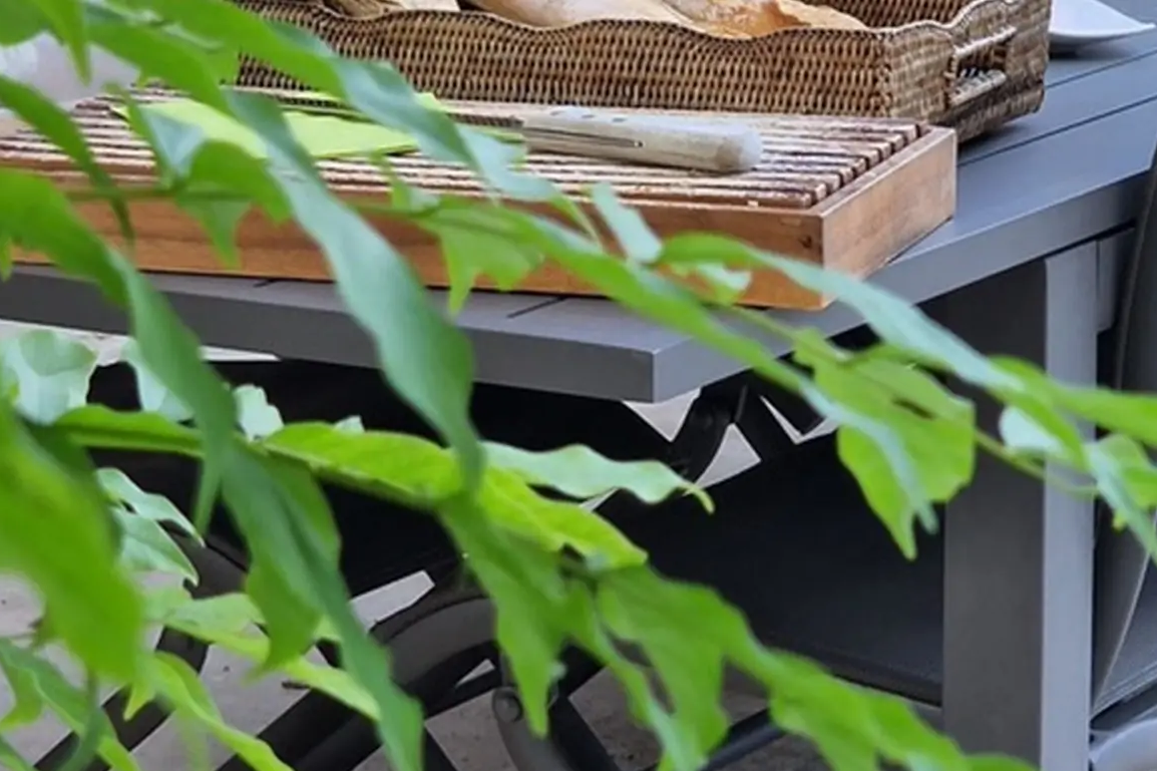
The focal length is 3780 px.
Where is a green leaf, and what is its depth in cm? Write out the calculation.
Location: (378, 292)
Edges: (248, 95), (482, 461)
Span in pixels = √((482 − 248)² + (461 − 95)²) = 434 px
True span ≈ 8.6 cm
Distance from the camera = focal length × true span / span in pixels = 3780 × 8.6 / 434 = 74.9 cm
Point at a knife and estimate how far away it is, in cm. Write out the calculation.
Location: (596, 133)
Edges: (273, 95), (761, 152)
Span in pixels = √((761 − 273)² + (152 − 95)²) = 491 px
True span ≈ 19.1 cm
Distance from the camera = focal length × true span / span in pixels = 3780 × 19.1 / 491 = 147.0 cm
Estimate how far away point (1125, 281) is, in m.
1.55
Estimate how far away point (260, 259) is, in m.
1.46
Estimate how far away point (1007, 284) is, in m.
1.52
